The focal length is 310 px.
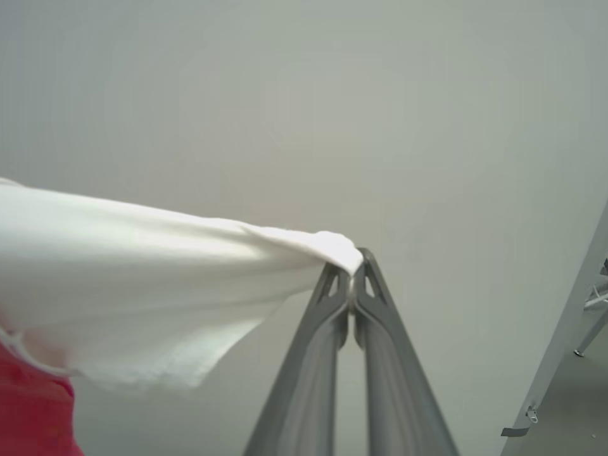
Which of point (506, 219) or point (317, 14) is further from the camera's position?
point (506, 219)

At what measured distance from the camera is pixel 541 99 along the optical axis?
304mm

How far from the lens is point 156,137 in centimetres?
37.0

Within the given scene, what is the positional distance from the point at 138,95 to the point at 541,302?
562 millimetres

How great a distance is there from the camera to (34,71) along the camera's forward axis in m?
0.358

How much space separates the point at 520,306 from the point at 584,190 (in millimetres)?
169

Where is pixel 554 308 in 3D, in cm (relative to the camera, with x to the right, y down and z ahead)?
(34.5, 11.2, 38.4)

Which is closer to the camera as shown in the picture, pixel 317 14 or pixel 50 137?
pixel 317 14

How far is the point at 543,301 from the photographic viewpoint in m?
0.382

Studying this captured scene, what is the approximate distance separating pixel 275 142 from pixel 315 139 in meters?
0.045

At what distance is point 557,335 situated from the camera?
1.315 feet

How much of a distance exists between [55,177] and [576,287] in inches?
26.97

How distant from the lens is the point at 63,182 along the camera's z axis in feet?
1.321

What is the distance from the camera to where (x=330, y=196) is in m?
0.368

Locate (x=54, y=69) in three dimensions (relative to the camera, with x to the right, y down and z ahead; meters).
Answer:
(-0.271, -0.172, 0.356)

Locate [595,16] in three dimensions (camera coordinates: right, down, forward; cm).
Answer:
(30.3, -22.2, 27.5)

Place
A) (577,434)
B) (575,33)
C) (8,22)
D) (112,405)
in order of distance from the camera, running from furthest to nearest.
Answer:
1. (577,434)
2. (112,405)
3. (8,22)
4. (575,33)

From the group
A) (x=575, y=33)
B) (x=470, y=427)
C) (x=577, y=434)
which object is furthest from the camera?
(x=577, y=434)

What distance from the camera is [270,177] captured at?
1.211ft

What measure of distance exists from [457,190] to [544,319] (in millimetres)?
237

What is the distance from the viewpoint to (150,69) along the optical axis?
0.345 meters

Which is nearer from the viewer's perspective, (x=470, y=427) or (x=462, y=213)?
(x=462, y=213)

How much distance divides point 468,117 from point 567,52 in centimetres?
12.3
